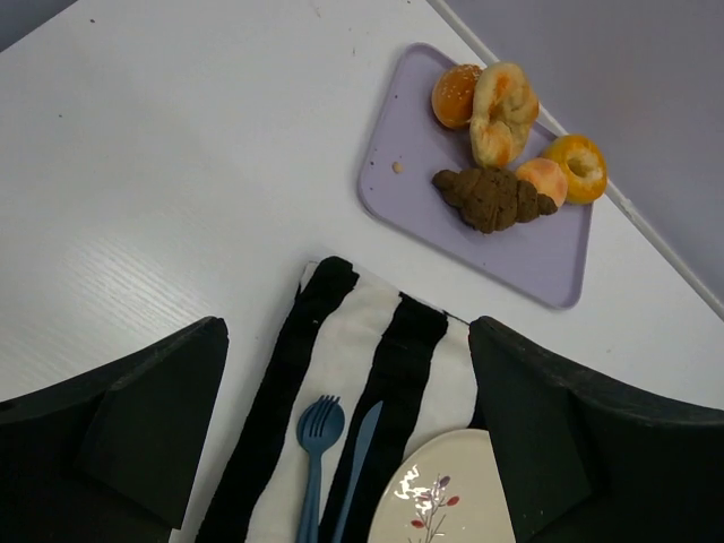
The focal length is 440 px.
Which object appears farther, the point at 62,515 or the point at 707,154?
the point at 707,154

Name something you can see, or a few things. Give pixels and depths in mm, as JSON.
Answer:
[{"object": "bun", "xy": [543, 179], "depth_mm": 488}, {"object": "lilac tray", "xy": [532, 255], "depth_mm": 517}]

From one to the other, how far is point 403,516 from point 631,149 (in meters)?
0.523

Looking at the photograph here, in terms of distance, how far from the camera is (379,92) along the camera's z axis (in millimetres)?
463

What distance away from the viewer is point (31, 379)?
0.288 metres

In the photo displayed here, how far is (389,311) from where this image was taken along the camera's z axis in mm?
402

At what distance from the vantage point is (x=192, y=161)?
362mm

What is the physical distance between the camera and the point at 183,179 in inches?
14.03

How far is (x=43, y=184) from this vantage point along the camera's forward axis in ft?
1.022

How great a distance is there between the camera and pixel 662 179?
1.906ft

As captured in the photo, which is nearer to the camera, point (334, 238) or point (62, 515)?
point (62, 515)

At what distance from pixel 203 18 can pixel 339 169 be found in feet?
0.583

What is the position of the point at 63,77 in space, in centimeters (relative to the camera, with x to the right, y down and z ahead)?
(-22.8, -15.1, 33.0)

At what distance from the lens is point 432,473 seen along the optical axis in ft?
1.305

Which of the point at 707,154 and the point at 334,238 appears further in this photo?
the point at 707,154

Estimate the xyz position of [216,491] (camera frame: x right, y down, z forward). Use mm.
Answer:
(-107, 154, 317)

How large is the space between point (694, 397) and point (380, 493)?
0.507m

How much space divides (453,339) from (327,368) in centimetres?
13.0
